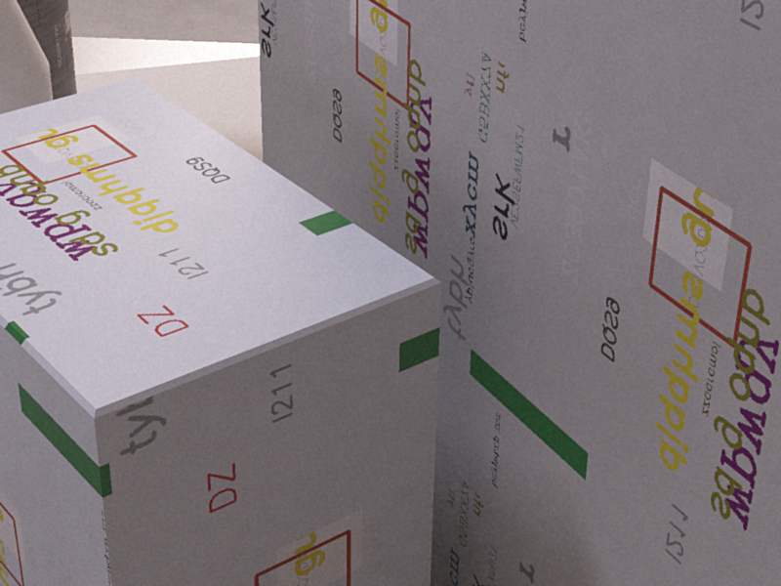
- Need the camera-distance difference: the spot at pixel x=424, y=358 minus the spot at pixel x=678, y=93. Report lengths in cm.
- 4.6 centimeters
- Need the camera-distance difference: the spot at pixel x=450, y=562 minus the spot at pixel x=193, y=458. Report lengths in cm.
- 7.4 centimeters
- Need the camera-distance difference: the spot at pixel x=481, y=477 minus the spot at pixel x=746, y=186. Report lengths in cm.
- 8.4 centimeters
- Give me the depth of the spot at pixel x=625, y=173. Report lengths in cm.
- 21.9 centimeters
